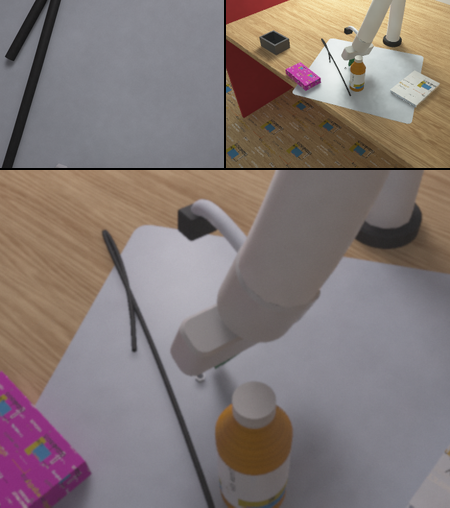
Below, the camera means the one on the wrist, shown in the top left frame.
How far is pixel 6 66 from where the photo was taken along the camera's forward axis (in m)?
0.14

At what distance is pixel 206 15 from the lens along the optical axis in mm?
122

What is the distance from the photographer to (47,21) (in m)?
0.13

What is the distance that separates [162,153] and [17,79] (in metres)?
0.10

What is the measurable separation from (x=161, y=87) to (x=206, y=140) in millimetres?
39

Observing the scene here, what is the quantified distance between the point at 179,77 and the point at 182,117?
2.3 cm

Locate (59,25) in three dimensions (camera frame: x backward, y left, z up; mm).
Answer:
(-132, 33, 36)

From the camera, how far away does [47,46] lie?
0.13 metres

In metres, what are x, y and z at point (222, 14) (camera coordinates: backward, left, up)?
(-0.121, -0.063, 0.040)

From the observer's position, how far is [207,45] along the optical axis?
12.2 cm

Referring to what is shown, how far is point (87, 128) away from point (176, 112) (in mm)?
54

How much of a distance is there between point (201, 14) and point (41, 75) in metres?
0.10

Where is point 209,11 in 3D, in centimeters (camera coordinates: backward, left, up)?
(-12.2, -5.6, 4.1)

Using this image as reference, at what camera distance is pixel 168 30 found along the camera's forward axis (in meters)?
0.12

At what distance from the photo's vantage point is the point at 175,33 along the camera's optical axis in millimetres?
124

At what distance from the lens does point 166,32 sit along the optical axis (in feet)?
0.41

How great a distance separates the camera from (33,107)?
134 millimetres

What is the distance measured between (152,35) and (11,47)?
0.09 metres
